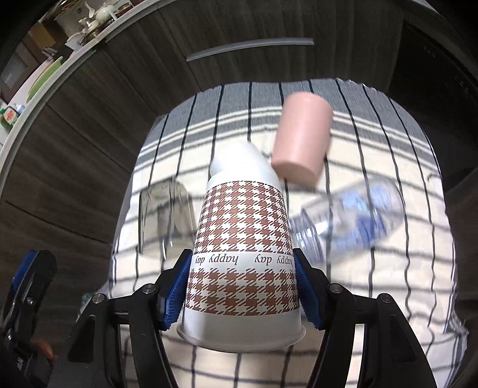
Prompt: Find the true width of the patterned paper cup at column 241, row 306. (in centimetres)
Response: 5 centimetres

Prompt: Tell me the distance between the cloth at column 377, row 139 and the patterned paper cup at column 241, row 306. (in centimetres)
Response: 31 centimetres

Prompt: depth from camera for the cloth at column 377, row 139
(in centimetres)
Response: I'd say 23 centimetres.

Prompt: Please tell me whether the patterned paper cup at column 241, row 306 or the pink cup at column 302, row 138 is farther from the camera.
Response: The pink cup is deeper.

